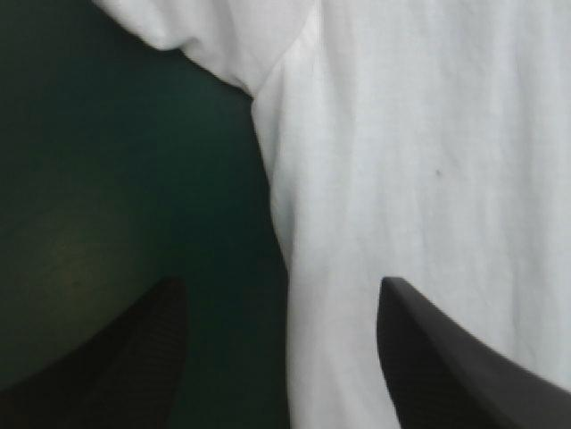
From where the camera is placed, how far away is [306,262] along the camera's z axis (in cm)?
16.1

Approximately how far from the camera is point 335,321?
165 millimetres

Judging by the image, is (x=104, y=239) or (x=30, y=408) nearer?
(x=30, y=408)

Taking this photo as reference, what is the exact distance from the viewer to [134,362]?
82mm

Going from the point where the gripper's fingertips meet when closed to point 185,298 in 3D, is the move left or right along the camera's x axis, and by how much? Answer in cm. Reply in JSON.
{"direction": "left", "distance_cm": 2.7}

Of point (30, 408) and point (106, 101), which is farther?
point (106, 101)

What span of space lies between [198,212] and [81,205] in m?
0.042

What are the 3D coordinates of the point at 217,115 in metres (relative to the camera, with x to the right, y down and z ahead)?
(-0.023, -0.028, 0.160)

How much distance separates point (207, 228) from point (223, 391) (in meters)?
0.065

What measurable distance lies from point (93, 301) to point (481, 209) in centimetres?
15.0

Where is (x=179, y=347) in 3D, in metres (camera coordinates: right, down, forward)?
(-0.026, 0.039, 0.111)

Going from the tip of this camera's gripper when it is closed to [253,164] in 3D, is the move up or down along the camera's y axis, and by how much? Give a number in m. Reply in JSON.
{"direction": "up", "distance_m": 0.042}

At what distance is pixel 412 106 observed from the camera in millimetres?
164

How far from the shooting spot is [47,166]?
0.523 ft

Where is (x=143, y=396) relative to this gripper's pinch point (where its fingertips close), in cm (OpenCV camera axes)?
(-2.9, 0.8, -3.3)

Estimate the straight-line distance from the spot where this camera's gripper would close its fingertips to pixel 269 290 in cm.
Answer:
5.0

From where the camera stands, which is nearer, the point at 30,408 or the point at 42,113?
the point at 30,408

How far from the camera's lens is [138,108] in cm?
15.8

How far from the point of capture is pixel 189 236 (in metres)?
0.165

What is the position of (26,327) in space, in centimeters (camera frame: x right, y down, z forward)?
(-9.5, 5.0, 16.6)

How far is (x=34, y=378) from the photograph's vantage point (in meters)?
0.072

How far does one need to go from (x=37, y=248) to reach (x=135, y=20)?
0.291 feet

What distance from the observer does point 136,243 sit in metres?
0.164

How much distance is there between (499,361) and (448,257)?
0.315ft

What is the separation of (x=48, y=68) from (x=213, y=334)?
0.113 metres
